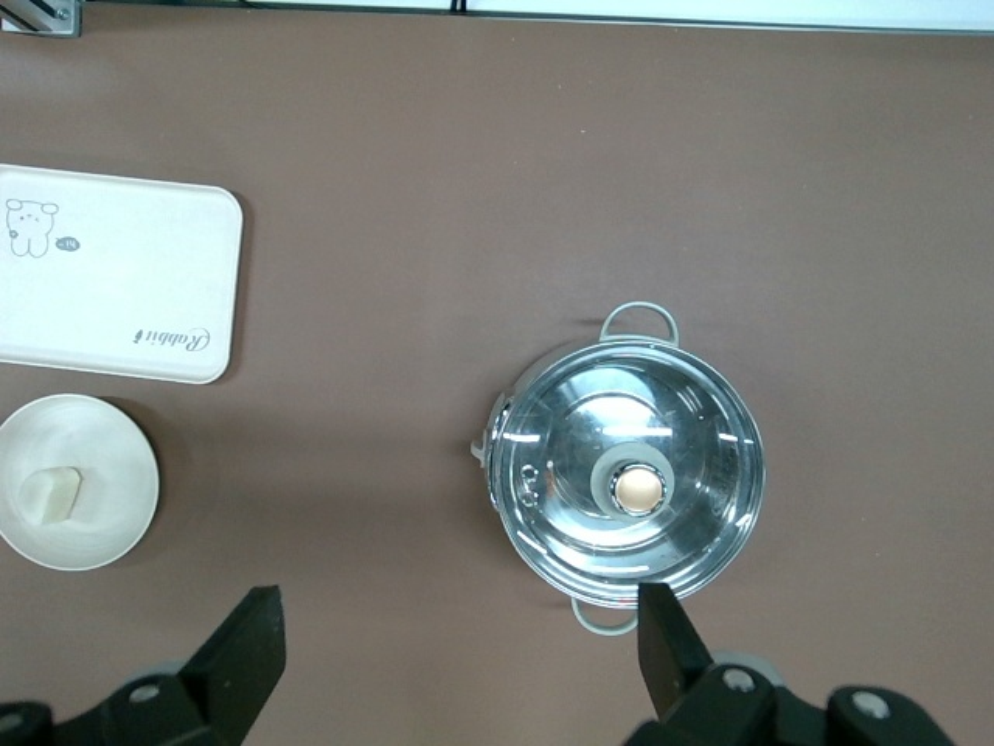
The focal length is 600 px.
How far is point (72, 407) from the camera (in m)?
0.670
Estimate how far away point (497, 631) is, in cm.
67.6
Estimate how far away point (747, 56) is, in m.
0.648
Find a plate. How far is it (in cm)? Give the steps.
Position in the image: (73, 431)
Opposite edges: (79, 395), (79, 569)
Apparent size = 569 - 395 = 174 px
True size ≈ 19.6 cm
Depth = focal length · true size / apparent size = 600 · 19.6 / 174 = 67.6 cm
